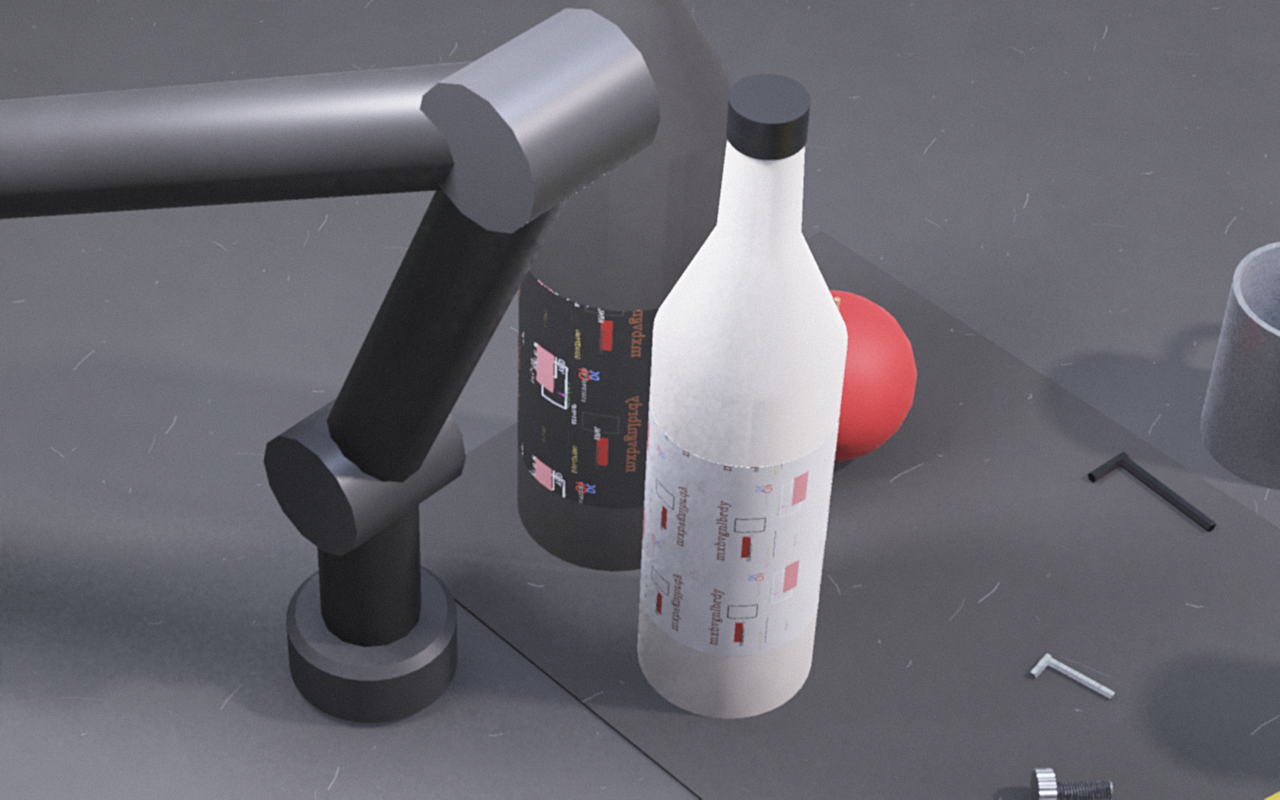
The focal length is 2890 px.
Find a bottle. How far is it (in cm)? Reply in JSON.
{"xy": [742, 433], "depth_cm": 111.5}
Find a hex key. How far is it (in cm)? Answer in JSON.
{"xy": [1070, 674], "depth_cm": 125.1}
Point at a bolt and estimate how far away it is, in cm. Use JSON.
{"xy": [1066, 790], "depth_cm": 119.2}
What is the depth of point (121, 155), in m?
0.996
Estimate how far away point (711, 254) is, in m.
1.096
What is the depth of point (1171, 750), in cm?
122.6
